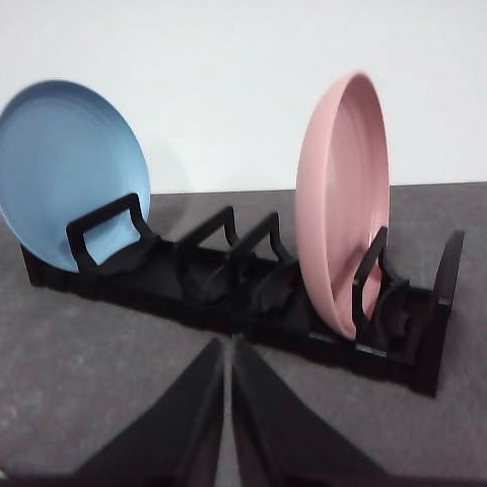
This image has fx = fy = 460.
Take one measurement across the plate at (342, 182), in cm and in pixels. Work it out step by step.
Actual size ≈ 17.2 cm
Edge pixels: (342, 79), (342, 334)
Size in pixels = 334 − 79 = 255 px
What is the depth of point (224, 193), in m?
0.737
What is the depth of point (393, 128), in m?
0.689
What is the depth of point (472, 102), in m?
0.668
